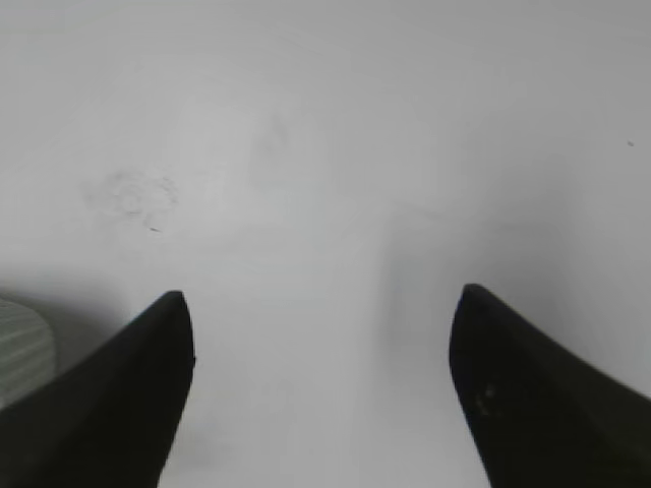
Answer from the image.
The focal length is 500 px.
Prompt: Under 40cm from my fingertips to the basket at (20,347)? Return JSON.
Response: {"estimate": true}

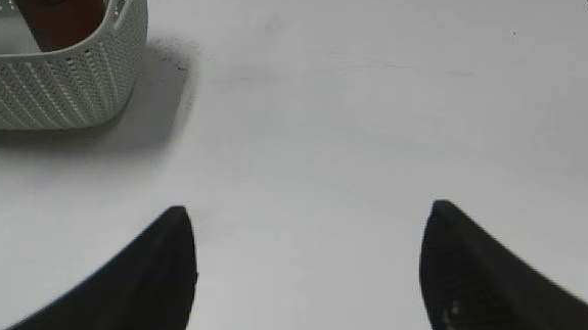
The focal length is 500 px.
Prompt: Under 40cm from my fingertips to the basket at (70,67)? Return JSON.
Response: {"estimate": true}

